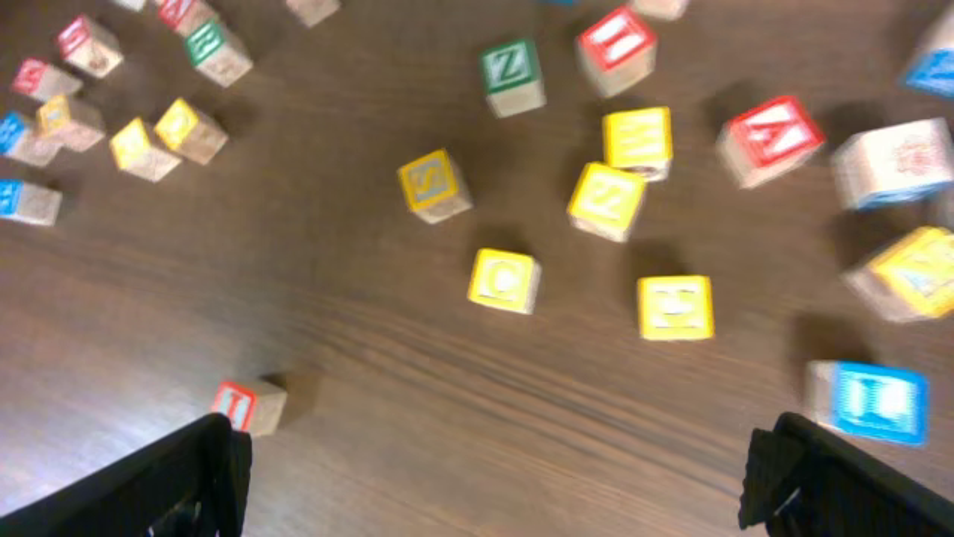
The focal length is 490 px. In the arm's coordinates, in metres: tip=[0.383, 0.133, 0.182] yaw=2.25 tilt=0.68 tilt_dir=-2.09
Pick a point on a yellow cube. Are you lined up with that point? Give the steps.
Yellow cube: at (674, 296)
Spot straight below the gripper: (570, 393)
Gap right in the picture ≈ 0.056 m
Gap up in the picture ≈ 0.050 m
Picture right, in the arm's axes = (cos(yaw), sin(yaw)) = (cos(2.25), sin(2.25)) = (-0.628, 0.778)
Picture up, in the arm's axes = (-sin(yaw), cos(yaw)) = (-0.778, -0.628)
Move = gap right * picture right + gap up * picture up = 0.056 * (-0.628, 0.778) + 0.050 * (-0.778, -0.628) = (-0.074, 0.012) m
Goal = tip + move = (0.383, 0.133) + (-0.074, 0.012) = (0.309, 0.145) m
Distance to move = sqrt((-0.074)^2 + 0.012^2) = 0.075 m
Lined up (within 0.02 m)? 0.075 >= 0.02, so no
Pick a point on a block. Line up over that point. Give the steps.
Block: at (433, 179)
Spot straight below the gripper: (570, 393)
Gap right in the picture ≈ -0.075 m
Gap up in the picture ≈ 0.125 m
Picture right, in the arm's axes = (cos(yaw), sin(yaw)) = (cos(2.25), sin(2.25)) = (-0.628, 0.778)
Picture up, in the arm's axes = (-sin(yaw), cos(yaw)) = (-0.778, -0.628)
Move = gap right * picture right + gap up * picture up = -0.075 * (-0.628, 0.778) + 0.125 * (-0.778, -0.628) = (-0.050, -0.137) m
Goal = tip + move = (0.383, 0.133) + (-0.050, -0.137) = (0.333, -0.004) m
Distance to move = sqrt((-0.050)^2 + (-0.137)^2) = 0.146 m
Already lined up (within 0.02 m)? 0.146 >= 0.02, so no
